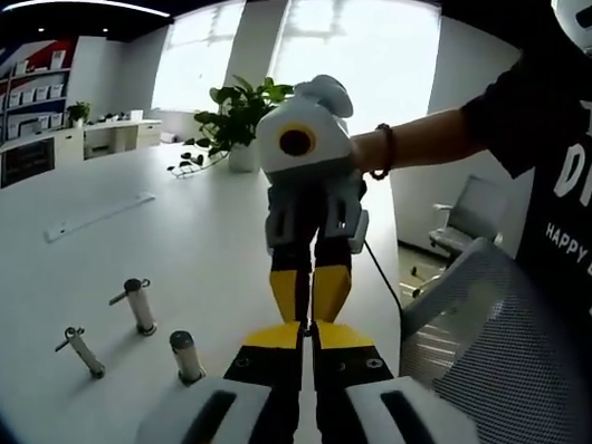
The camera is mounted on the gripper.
The depth of pixel (335,138) is 6.5 inches.
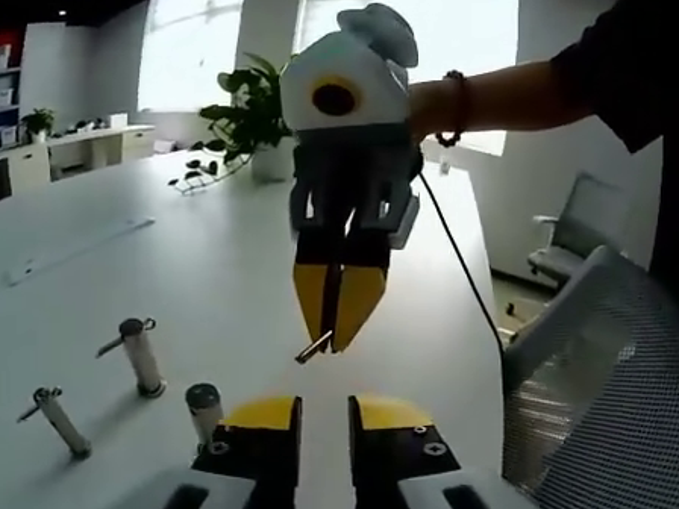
The depth of pixel (137,35) is 115.8 inches.
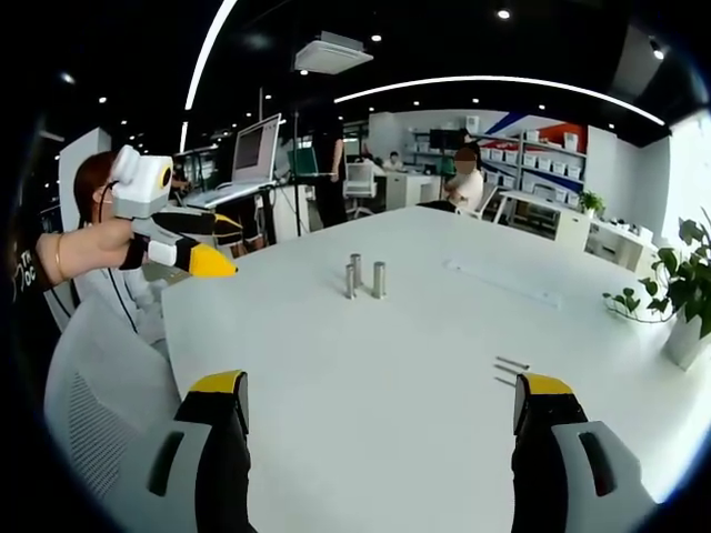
The depth of pixel (321,297) is 16.7 inches.
